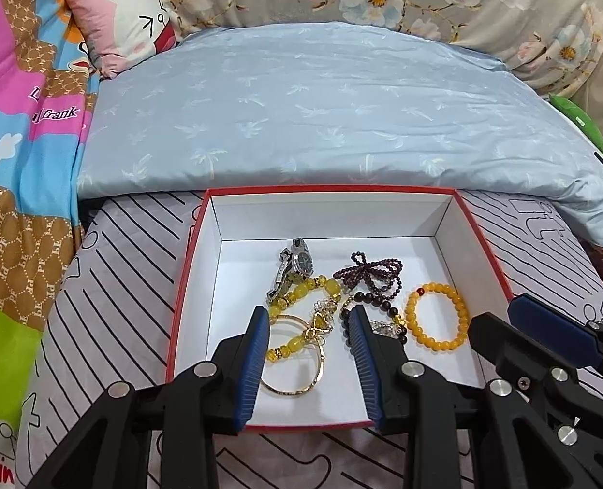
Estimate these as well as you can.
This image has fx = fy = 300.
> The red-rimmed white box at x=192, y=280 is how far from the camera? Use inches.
7.8 in.
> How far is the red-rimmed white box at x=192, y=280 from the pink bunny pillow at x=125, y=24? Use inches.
30.0 in.
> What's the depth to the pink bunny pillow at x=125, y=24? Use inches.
19.7 in.
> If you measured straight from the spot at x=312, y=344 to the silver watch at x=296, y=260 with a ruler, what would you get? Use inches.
2.8 in.
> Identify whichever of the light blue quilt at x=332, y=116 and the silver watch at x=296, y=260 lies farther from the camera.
The light blue quilt.
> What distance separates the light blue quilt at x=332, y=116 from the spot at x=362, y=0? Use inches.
28.7 in.
